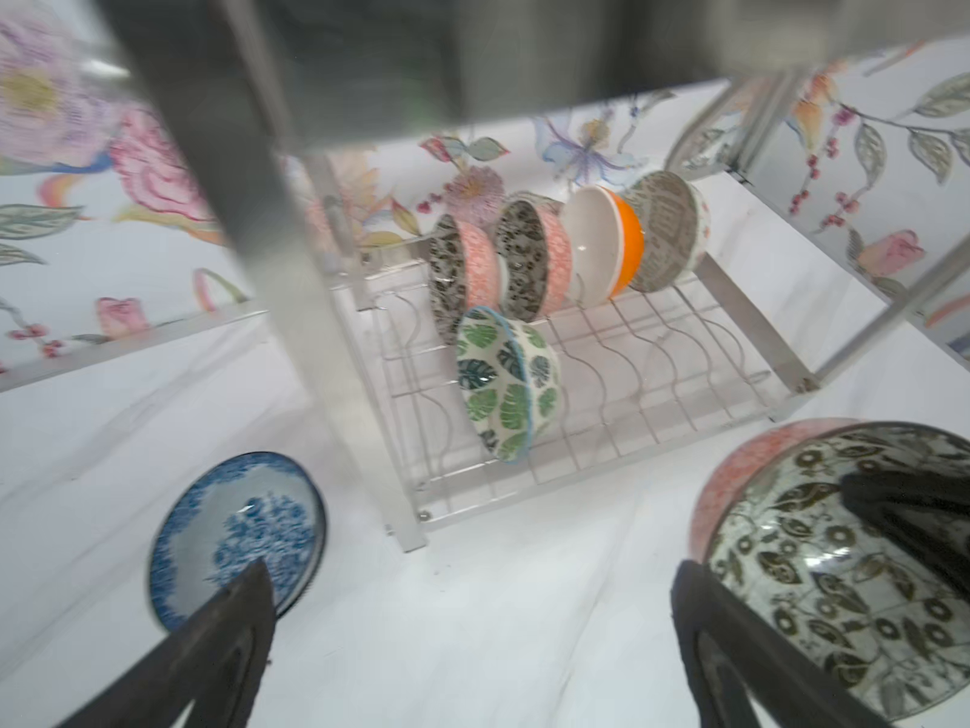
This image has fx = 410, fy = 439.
the blue-and-white bowl at pixel column 237, row 535 observed depth = 32.4 cm
the blue-and-white bowl at pixel column 237, row 535 left/right from fingers = Left 18.7 cm
